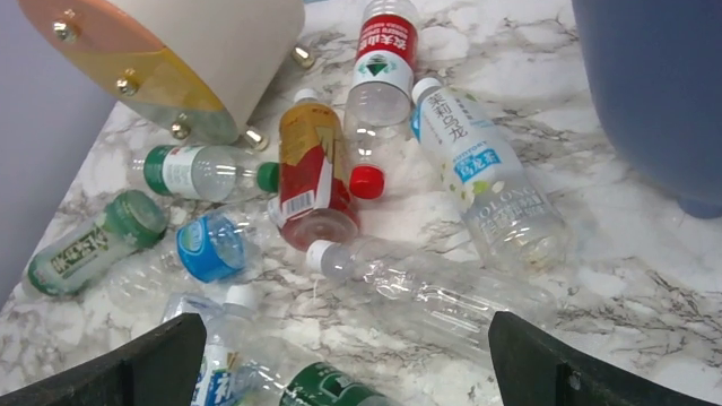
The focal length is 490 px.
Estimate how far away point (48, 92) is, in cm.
76.8
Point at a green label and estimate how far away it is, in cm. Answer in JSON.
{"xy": [324, 395], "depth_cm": 34.8}
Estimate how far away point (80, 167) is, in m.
0.821
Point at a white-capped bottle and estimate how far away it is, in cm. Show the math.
Location: (516, 227)
Edges: (453, 197), (515, 154)
Apparent size = √((515 - 453)² + (197 - 154)²) = 75 px
Physical size ≈ 5.6 cm
Depth = focal length · physical size / apparent size = 490 · 5.6 / 75 = 36.6 cm
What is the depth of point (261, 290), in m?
0.501
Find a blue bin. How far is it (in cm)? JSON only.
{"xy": [713, 58], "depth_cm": 21.3}
